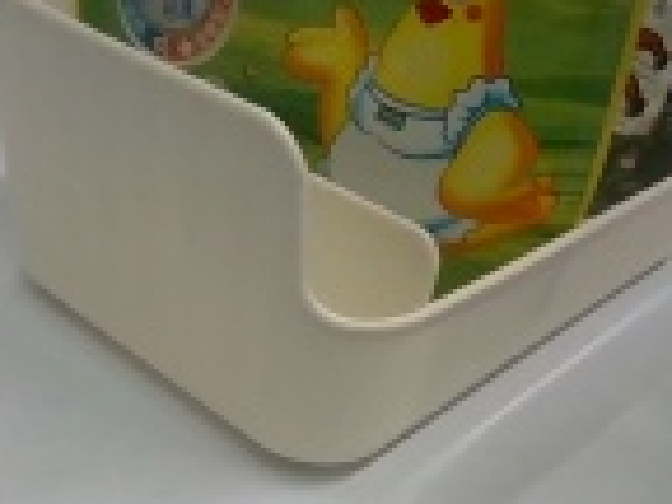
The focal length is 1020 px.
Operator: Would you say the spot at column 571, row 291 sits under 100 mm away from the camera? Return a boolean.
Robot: false
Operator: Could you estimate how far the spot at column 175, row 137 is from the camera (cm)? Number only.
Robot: 21.6
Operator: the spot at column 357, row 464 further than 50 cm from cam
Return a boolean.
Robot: false
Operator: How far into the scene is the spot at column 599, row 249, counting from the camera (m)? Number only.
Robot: 0.287
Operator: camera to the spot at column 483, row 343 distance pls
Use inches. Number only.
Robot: 10.1
